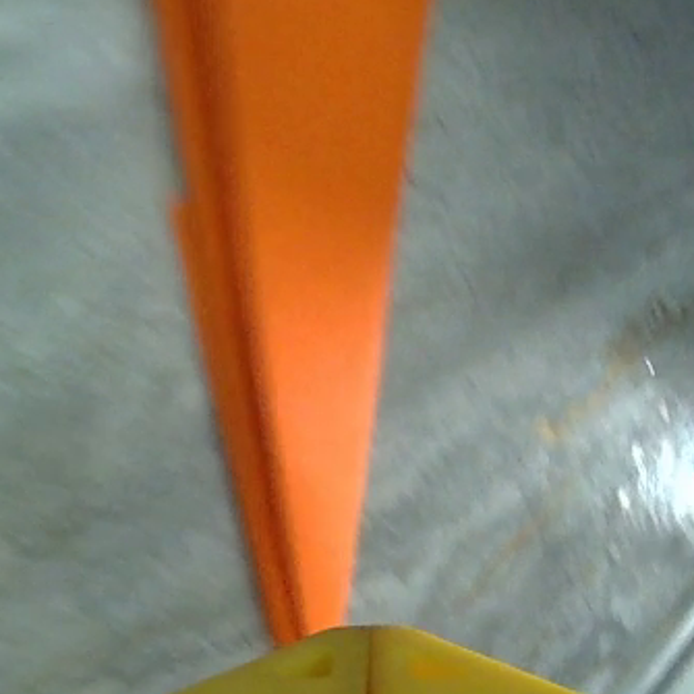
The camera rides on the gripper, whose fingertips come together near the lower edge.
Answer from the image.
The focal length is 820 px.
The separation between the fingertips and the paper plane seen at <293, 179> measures 7.2 centimetres.
